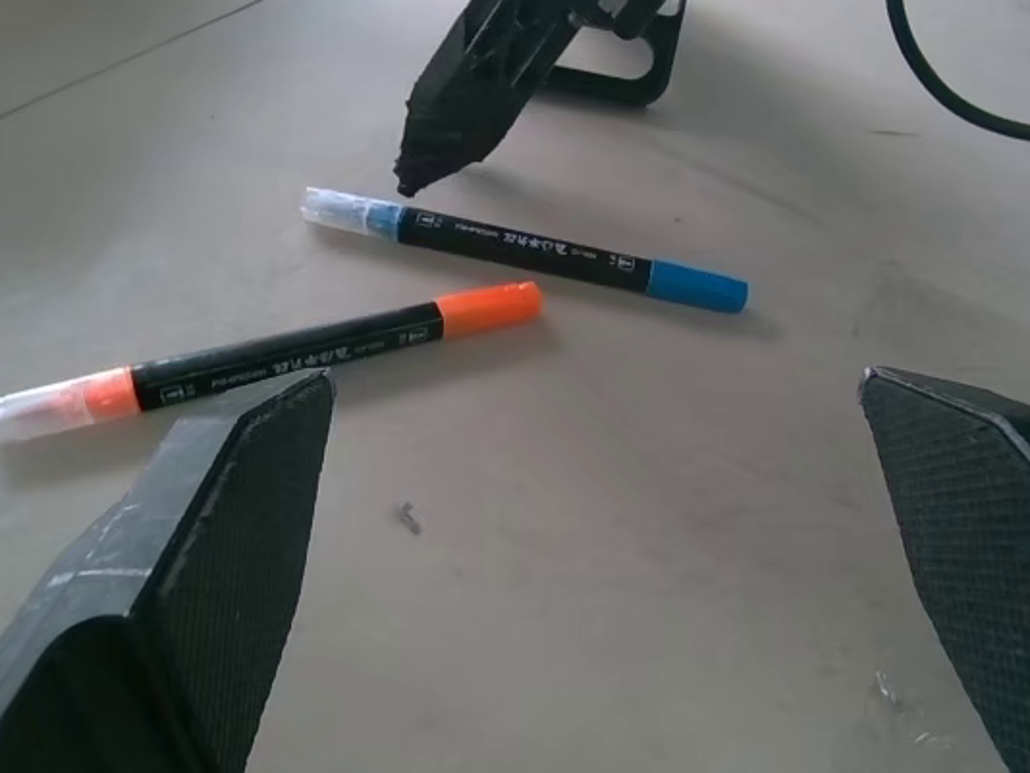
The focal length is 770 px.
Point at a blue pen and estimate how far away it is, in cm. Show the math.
Pixel: (666, 280)
Edges: (302, 204), (748, 297)
Apparent span = sqrt((748 - 302)**2 + (297 - 204)**2) = 456 px
Physical span ~ 14.3 cm
Distance = focal length * physical span / apparent span = 770 * 14.3 / 456 = 24.1 cm
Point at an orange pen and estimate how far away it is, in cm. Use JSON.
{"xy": [126, 390], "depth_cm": 18.0}
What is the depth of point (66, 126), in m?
0.254
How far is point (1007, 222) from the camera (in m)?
0.302
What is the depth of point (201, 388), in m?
0.188
